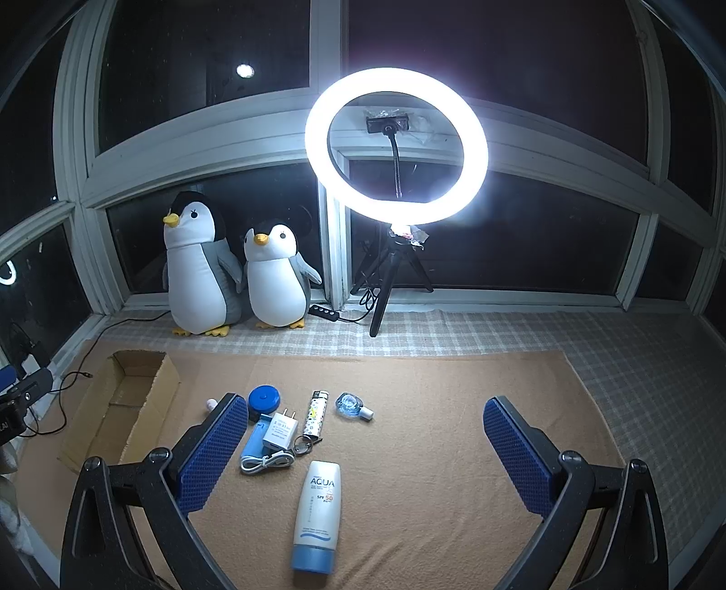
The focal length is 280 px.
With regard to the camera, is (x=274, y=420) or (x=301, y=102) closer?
(x=274, y=420)

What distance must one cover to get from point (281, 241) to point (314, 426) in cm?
31.8

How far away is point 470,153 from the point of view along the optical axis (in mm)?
302

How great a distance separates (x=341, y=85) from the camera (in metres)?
0.26

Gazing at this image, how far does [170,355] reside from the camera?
0.48 metres

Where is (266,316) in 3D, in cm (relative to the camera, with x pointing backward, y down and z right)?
(-53.3, 0.2, -19.5)

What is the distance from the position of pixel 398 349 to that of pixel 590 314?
1.902 feet

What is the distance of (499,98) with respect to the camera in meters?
0.36

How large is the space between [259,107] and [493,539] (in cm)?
72.9

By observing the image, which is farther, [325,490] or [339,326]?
[339,326]

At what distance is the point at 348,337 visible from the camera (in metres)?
0.54

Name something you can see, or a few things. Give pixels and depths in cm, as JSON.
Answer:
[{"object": "tan mat", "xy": [431, 409], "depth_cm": 39.3}]

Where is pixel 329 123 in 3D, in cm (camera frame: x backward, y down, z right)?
(-31.1, -25.9, -4.7)

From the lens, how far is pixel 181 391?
40.5 centimetres

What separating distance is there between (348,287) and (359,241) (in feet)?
0.35

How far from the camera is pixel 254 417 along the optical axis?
0.37m

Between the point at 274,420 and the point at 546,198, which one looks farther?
the point at 546,198

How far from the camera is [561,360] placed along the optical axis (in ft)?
1.50
